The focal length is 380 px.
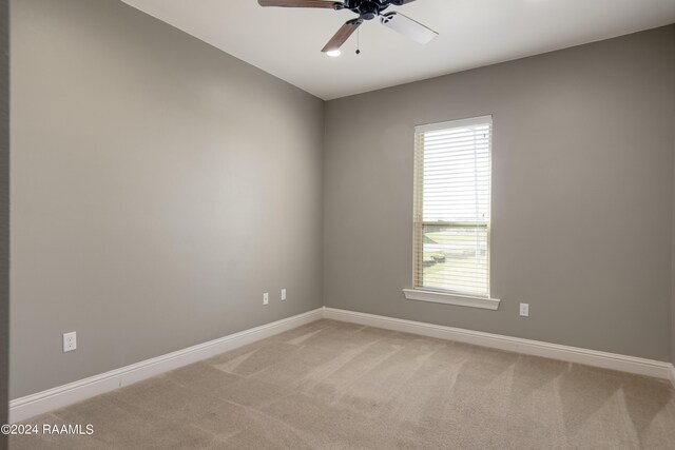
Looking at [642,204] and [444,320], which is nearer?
[642,204]

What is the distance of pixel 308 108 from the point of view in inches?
182

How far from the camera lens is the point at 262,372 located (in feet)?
9.91

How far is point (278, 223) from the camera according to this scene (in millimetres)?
4199

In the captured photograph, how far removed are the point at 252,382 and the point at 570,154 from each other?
3.26m

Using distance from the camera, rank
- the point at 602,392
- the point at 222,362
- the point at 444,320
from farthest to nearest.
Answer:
the point at 444,320 > the point at 222,362 > the point at 602,392

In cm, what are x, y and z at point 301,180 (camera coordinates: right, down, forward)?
(-43, -52, 453)

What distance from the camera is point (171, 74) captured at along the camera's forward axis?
122 inches

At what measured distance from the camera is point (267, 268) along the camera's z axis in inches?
159

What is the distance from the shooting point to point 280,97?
4.19 m

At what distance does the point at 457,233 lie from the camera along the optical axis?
396 centimetres

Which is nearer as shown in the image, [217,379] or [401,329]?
[217,379]

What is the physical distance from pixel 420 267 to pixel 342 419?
87.1 inches

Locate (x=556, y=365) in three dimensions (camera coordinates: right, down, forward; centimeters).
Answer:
(185, 119, 325)

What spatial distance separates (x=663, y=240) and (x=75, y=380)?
4.39m

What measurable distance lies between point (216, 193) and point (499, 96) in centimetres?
284

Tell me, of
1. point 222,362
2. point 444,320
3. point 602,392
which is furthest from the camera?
point 444,320

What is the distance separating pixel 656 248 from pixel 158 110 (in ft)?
13.4

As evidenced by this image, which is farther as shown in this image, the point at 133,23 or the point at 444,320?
the point at 444,320

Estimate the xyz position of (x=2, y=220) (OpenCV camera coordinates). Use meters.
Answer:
(-0.32, 0.00, 0.36)

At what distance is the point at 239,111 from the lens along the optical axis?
3.70m

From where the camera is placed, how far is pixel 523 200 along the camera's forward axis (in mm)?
3592

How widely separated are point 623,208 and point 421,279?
1.92m
